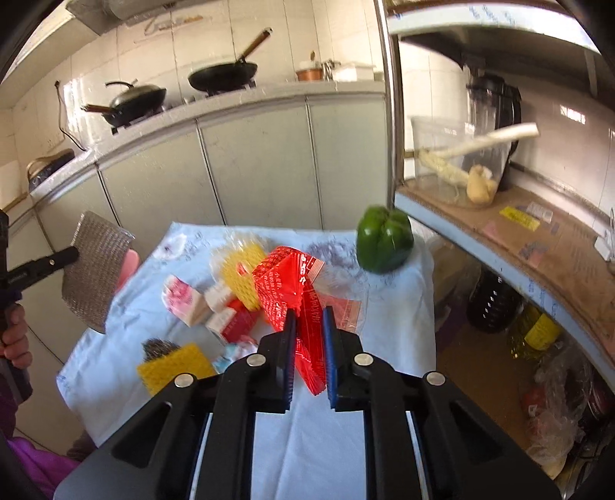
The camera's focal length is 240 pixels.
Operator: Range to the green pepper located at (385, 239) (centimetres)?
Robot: It's about 28 cm away.
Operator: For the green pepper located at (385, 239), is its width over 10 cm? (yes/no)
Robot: no
